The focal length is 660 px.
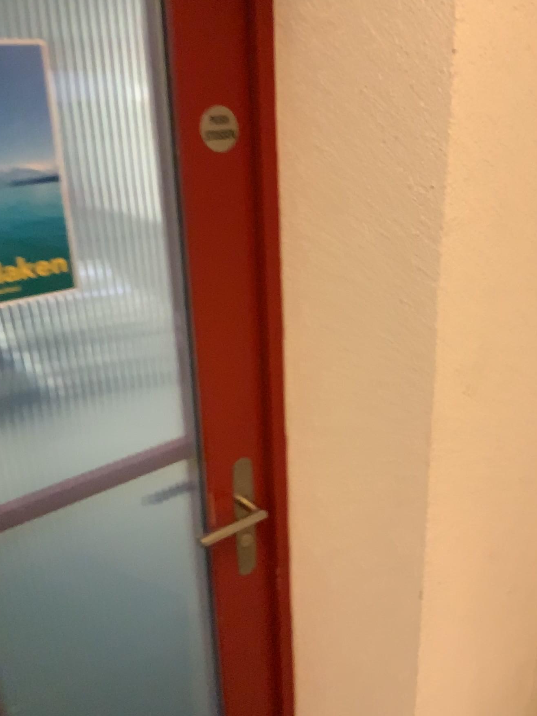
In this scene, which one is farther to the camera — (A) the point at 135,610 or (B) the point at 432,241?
(A) the point at 135,610

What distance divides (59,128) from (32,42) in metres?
0.10

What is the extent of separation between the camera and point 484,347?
85 centimetres

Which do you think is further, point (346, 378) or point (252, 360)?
point (252, 360)

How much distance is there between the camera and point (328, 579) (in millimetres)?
1112

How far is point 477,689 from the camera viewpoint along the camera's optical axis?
1.14 meters

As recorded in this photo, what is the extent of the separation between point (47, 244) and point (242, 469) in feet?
1.65

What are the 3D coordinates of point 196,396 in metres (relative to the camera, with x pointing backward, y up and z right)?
(-1.01, -0.06, -0.11)

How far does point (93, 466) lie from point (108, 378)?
13.5 inches

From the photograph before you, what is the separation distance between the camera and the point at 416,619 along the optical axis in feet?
3.10

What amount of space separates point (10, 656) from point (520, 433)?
2.84 ft

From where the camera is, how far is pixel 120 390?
7.29ft

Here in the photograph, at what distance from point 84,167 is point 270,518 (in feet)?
4.14

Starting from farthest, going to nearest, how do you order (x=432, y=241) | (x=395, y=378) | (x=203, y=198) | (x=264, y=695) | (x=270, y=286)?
1. (x=264, y=695)
2. (x=270, y=286)
3. (x=203, y=198)
4. (x=395, y=378)
5. (x=432, y=241)

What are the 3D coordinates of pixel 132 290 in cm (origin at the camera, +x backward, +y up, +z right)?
(-206, 21, -43)

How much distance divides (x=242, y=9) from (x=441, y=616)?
903mm

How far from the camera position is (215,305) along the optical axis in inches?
38.4

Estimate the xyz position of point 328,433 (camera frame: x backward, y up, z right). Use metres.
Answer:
(-1.01, -0.11, 0.09)

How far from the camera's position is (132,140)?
1922mm

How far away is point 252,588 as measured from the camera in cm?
121

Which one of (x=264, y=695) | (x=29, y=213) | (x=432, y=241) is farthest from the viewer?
(x=264, y=695)

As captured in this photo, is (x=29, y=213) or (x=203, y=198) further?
(x=203, y=198)

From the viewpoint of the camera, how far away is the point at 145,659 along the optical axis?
1128 millimetres
